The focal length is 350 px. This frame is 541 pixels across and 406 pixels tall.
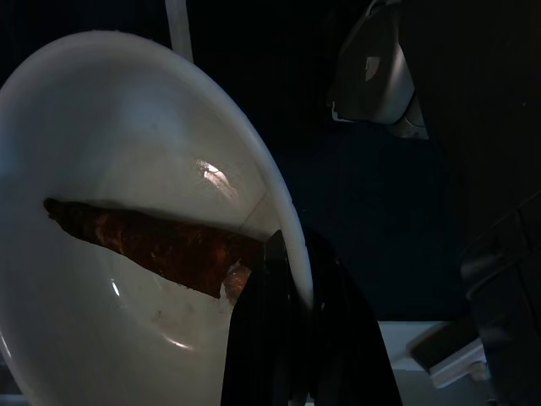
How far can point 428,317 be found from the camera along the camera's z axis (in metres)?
0.779

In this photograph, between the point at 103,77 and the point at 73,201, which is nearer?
the point at 103,77

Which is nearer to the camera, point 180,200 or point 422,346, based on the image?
point 180,200

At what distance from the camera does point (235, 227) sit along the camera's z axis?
125mm

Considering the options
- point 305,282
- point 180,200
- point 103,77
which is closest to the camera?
point 305,282

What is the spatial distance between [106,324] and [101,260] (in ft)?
0.096

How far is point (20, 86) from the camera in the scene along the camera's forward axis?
10.2 centimetres

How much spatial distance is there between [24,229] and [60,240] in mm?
14

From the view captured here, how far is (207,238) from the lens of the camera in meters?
0.119

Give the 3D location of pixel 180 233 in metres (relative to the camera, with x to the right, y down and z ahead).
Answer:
(-0.034, 0.011, 0.125)

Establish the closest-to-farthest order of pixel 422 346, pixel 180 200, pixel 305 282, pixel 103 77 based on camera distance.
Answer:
pixel 305 282 → pixel 103 77 → pixel 180 200 → pixel 422 346

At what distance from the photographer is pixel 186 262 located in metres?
0.118

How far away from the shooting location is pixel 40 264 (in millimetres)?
151

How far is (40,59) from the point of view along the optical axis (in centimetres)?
9.4

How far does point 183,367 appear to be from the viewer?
148 millimetres

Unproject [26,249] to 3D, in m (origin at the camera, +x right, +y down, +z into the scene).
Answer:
(-0.107, 0.021, 0.147)

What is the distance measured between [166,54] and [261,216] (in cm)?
5.9

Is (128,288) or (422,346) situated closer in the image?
(128,288)

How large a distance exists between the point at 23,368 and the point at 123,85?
119 millimetres

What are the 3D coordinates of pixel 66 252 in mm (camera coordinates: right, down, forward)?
(-95, 23, 156)

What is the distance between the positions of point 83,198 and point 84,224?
13mm

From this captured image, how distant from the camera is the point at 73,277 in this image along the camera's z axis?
0.156 metres

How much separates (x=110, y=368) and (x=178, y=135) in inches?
4.15
